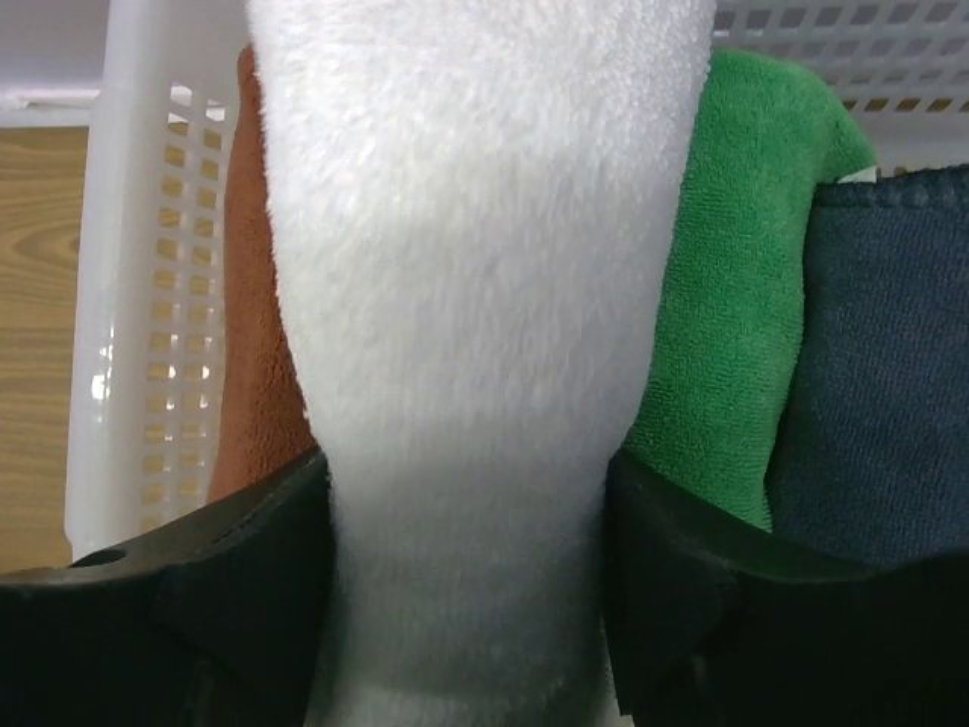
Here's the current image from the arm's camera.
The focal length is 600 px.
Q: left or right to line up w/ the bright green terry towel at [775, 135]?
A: Right.
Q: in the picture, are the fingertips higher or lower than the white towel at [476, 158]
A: Lower.
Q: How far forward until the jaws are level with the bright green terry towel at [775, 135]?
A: Approx. 5.6 centimetres.
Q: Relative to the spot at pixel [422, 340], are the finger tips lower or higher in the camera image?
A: Lower.
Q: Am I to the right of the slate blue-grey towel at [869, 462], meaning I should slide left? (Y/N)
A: N.
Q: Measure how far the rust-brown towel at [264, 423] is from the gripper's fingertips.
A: Approx. 5.2 centimetres.
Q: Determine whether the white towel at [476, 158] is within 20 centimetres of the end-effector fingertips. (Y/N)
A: Y.
